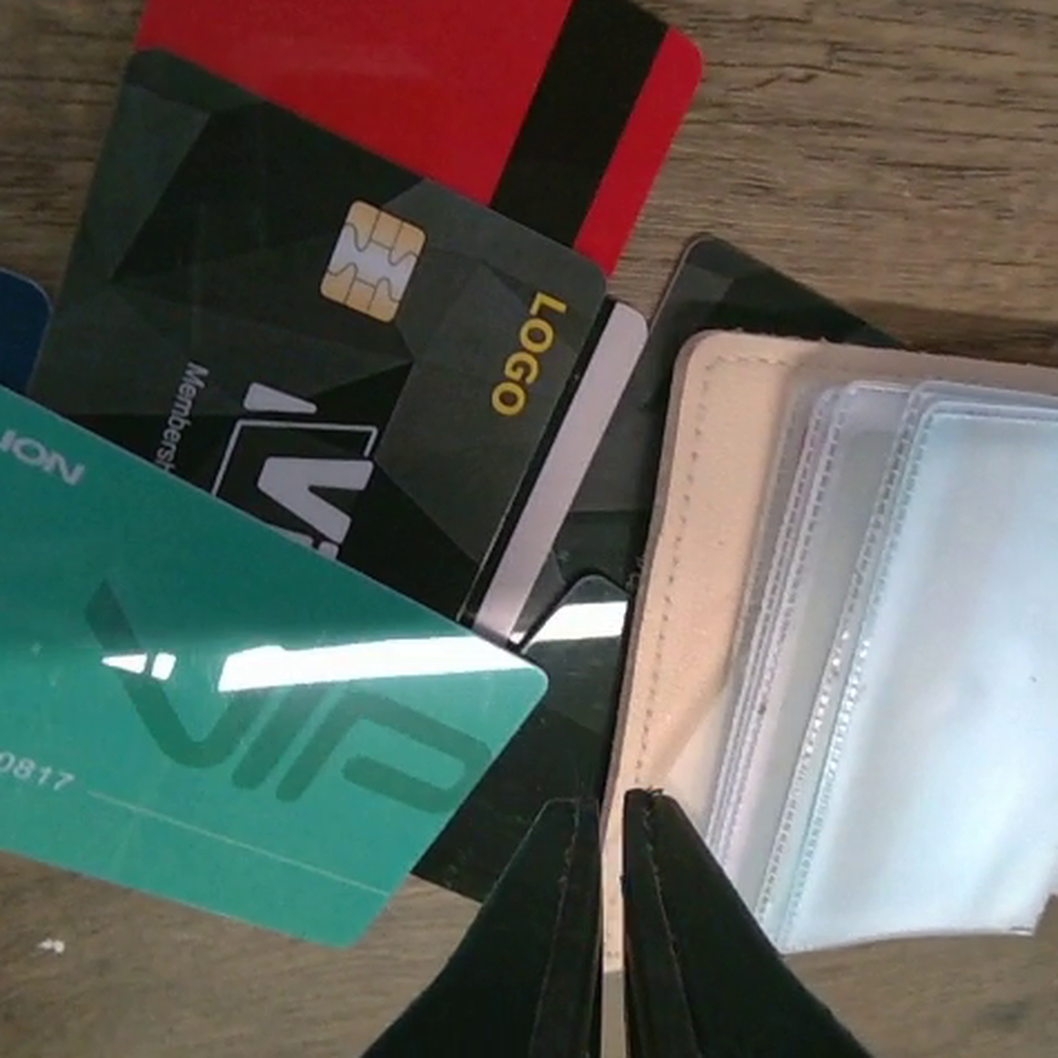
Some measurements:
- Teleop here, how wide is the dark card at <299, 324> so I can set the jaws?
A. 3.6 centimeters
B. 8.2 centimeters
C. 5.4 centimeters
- C. 5.4 centimeters
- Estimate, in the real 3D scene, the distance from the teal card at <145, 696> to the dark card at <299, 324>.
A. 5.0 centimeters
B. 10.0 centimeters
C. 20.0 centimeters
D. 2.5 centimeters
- A. 5.0 centimeters
